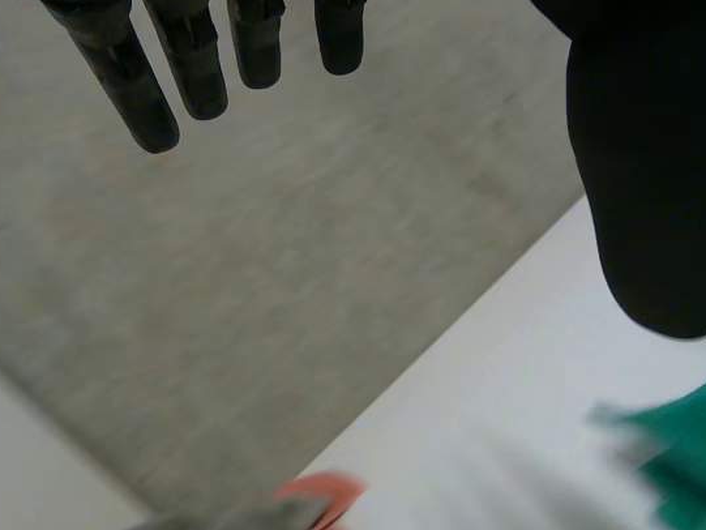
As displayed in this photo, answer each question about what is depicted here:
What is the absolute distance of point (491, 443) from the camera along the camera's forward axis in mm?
402

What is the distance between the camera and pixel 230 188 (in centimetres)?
63.5

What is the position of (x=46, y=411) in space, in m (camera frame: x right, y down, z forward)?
(-0.369, 0.177, 0.614)

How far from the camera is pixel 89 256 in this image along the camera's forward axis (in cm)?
61.6

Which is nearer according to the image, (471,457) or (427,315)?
(471,457)

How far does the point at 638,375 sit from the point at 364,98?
18.11 inches

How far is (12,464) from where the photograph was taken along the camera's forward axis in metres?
0.51

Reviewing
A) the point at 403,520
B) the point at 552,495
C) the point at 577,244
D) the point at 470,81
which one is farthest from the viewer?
the point at 470,81

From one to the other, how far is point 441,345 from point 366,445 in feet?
0.53

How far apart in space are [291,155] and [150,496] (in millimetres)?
462

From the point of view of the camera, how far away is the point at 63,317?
0.61 m

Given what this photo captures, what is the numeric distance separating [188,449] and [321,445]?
16.8 cm

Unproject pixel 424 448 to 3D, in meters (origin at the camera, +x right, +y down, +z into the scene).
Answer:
(0.066, 0.170, 0.472)

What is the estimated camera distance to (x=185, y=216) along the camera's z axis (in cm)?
62.9

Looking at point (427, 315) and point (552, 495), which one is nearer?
point (552, 495)

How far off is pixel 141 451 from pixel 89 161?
36.0cm

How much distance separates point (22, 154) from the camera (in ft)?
1.97

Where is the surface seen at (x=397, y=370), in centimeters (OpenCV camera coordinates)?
(5.8, 13.9, 67.5)

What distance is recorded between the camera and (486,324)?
59.4cm

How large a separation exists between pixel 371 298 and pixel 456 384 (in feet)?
0.59

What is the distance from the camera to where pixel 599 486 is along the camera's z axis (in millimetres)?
294

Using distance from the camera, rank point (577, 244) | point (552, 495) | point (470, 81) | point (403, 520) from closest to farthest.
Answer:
point (552, 495) → point (403, 520) → point (577, 244) → point (470, 81)
